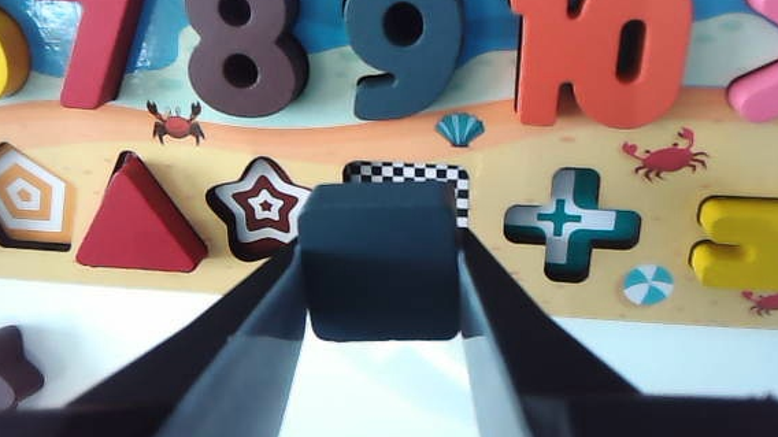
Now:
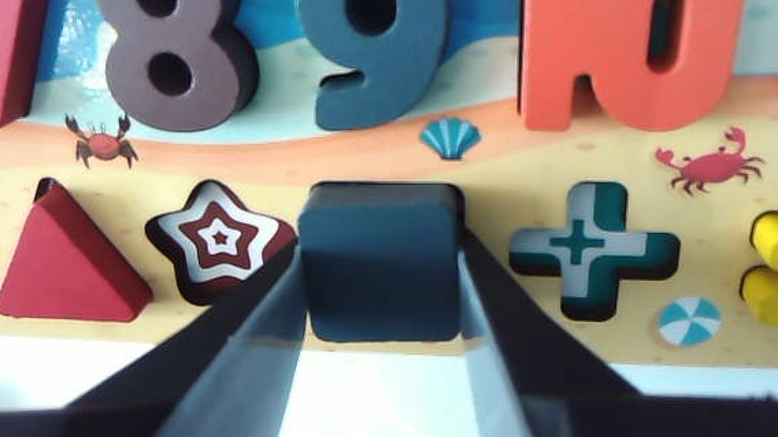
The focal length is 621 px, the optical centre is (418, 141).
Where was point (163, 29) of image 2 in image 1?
[238, 35]
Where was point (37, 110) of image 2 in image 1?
[124, 95]
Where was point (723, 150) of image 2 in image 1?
[676, 145]
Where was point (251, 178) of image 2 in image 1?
[296, 157]
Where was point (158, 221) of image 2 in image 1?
[216, 189]
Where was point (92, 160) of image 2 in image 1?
[166, 138]
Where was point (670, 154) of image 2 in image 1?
[634, 147]
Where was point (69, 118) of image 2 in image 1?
[150, 103]
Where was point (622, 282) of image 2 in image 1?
[594, 251]
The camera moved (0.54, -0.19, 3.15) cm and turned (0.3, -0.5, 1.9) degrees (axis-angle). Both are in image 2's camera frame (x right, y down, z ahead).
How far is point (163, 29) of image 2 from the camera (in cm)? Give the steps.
Same point in image 1: (238, 35)
Lens distortion: small
With the camera's turn undone = (238, 35) rotated by (-0.3, 0.5, -1.9) degrees = (241, 45)
Disparity in x = 241 − 163 = 78 px
Pixels from centre = 241 − 418 = -177 px
Depth = (focal length × move right − pixels from centre × move ahead) / disparity = (621 × 0.54 − (-177) × 3.15) / 78 = (335.34 − (-557.55)) / 78 = 892.89 / 78 = 11.4 cm
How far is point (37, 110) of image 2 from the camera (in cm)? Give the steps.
Same point in image 1: (124, 95)
Lens distortion: small
With the camera's turn undone = (124, 95) rotated by (-0.3, 0.5, -1.9) degrees = (129, 108)
Disparity in x = 129 − 37 = 92 px
Pixels from centre = 129 − 418 = -289 px
Depth = (focal length × move right − pixels from centre × move ahead) / disparity = (621 × 0.54 − (-289) × 3.15) / 92 = (335.34 − (-910.35)) / 92 = 1245.69 / 92 = 13.5 cm
